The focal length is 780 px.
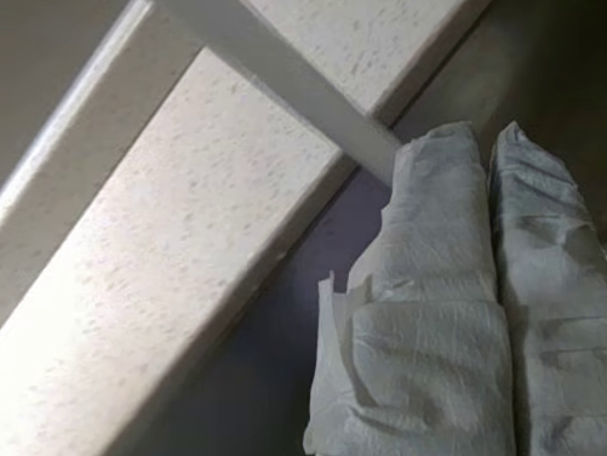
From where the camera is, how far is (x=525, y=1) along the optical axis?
14.51 inches

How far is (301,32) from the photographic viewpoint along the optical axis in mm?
438

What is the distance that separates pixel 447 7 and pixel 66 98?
249mm

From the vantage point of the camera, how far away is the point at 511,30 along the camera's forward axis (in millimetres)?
375

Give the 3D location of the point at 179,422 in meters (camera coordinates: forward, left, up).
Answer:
(0.427, 0.063, -0.102)

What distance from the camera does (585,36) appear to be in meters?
0.38

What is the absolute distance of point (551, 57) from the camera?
387 mm

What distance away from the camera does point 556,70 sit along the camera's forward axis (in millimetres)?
392

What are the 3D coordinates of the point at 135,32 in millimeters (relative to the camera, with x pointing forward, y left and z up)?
(478, 98, 116)

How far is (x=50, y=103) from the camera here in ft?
1.63

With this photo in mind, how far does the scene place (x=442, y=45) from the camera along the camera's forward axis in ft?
1.23

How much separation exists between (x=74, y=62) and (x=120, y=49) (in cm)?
3.1

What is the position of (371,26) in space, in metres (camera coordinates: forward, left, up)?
(0.400, -0.036, 0.104)

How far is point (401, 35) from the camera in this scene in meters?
0.38
